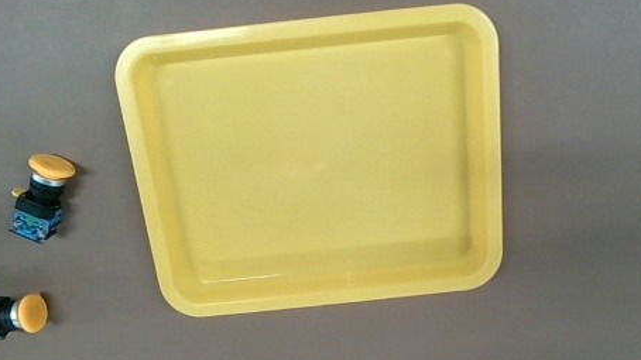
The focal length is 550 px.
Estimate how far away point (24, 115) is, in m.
0.506
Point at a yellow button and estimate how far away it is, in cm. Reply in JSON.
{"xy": [52, 167], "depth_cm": 49.9}
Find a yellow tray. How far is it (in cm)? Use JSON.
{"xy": [316, 157], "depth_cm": 52.3}
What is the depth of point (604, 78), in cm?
50.6
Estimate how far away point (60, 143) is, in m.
0.514
